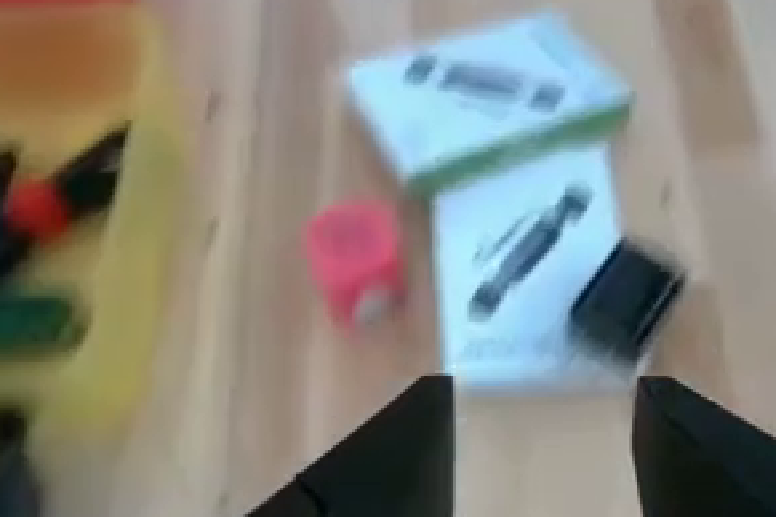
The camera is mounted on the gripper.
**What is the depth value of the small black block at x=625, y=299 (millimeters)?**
333mm

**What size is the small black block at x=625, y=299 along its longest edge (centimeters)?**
4.3cm

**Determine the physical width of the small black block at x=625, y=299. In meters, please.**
0.029m

